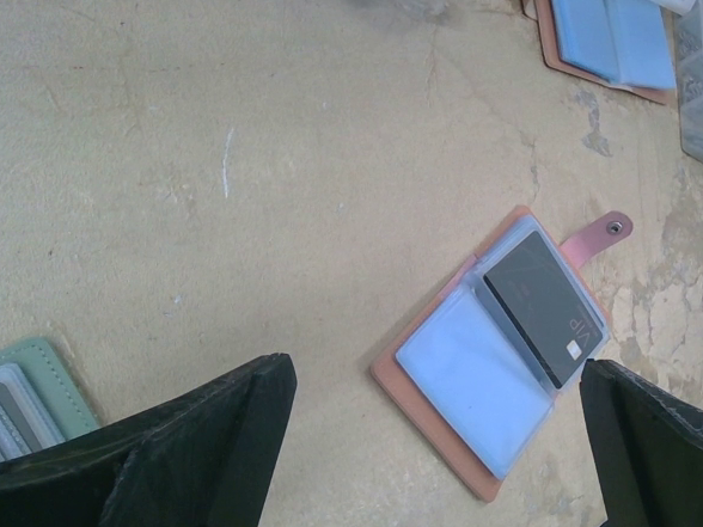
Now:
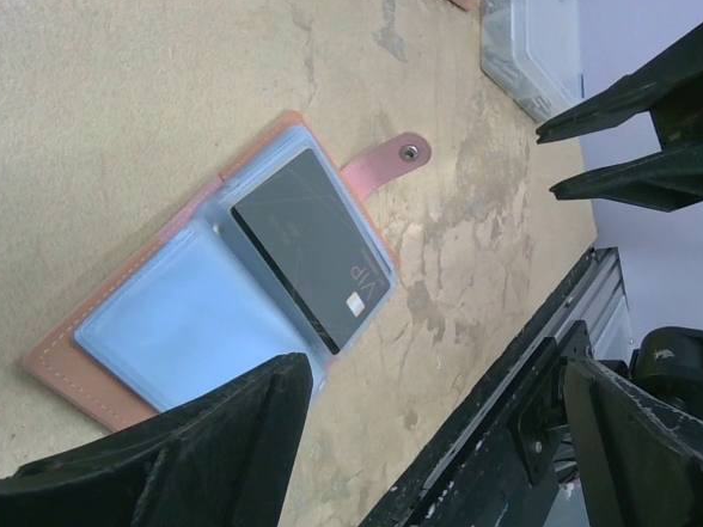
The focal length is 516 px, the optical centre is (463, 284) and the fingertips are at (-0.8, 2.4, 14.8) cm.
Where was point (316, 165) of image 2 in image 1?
[541, 243]
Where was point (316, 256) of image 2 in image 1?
[542, 310]
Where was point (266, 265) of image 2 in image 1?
[506, 316]
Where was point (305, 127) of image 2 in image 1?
[532, 216]
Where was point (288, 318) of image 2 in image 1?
[522, 357]
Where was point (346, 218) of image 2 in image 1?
[564, 281]
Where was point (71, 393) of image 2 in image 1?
[392, 392]
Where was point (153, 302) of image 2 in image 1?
[437, 338]
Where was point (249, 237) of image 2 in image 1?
[495, 296]
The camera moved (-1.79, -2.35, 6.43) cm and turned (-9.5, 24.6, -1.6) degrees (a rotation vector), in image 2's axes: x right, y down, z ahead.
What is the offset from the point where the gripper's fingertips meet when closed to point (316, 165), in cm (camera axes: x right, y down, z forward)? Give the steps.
Same point in image 1: (541, 243)
Lens distortion: small, but the point shifts too little to triangulate reliably
Depth by eye ≈ 24.1 cm
Right of the camera = (x − centre x) × depth ÷ focal length = (316 − 463) × 24.1 ÷ 516 = -6.9 cm
Down from the camera = (y − centre y) × depth ÷ focal length = (165 − 284) × 24.1 ÷ 516 = -5.6 cm
Offset = (right, down, depth) − fingertips = (-6.9, -5.6, 24.1) − (-0.8, 2.4, 14.8) = (-6.1, -8.0, 9.3) cm
Would the fingertips close on that exact spot? no
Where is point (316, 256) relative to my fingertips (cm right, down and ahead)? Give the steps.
Same point in image 1: (542, 310)
Lens distortion: small
With the camera's turn undone = (542, 310) rotated by (9.5, -24.6, 1.6) degrees = (316, 221)
Parallax in y = 221 − 256 = -35 px
Pixels from centre = 221 − 284 = -63 px
Depth = (focal length × move down − pixels from centre × move ahead) ÷ parallax = (516 × (-2.35) − (-63) × 6.43) ÷ (-35) = (-1212.6 − (-405.09)) ÷ (-35) = -807.51 ÷ (-35) = 23.1 cm
Right of the camera = (x − centre x) × depth ÷ focal length = (316 − 463) × 23.1 ÷ 516 = -6.6 cm
Down from the camera = (y − centre y) × depth ÷ focal length = (256 − 284) × 23.1 ÷ 516 = -1.3 cm
Offset = (right, down, depth) − fingertips = (-6.6, -1.3, 23.1) − (-0.8, 2.4, 14.8) = (-5.8, -3.7, 8.3) cm
Would the fingertips close on that exact spot? no
